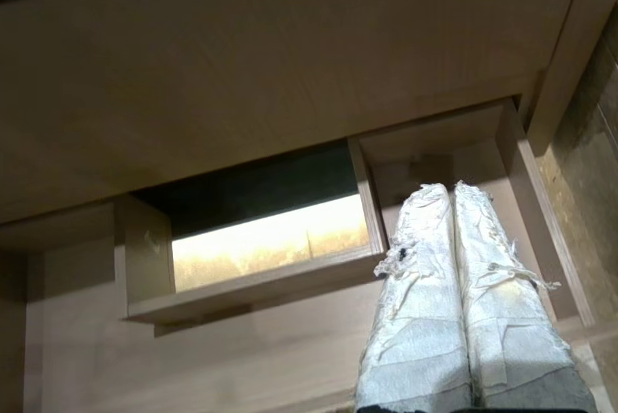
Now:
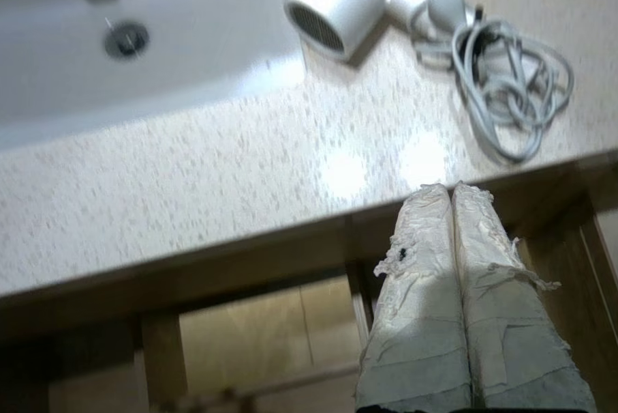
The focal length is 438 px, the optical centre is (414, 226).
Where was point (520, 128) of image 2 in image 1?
out of view
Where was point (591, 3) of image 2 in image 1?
out of view
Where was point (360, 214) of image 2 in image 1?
out of view
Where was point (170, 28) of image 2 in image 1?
out of view
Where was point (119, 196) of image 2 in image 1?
out of view
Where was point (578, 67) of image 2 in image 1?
out of view
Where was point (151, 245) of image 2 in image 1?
out of view
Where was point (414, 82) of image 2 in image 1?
out of view
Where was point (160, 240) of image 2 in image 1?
out of view
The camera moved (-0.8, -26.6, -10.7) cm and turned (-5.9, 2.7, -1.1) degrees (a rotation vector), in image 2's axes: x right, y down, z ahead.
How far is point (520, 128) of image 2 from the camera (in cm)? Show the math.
Same point in image 1: out of view, so can't triangulate
Depth ≈ 37.1 cm
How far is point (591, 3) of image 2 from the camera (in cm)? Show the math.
Same point in image 1: out of view, so can't triangulate
Depth ≈ 40.0 cm
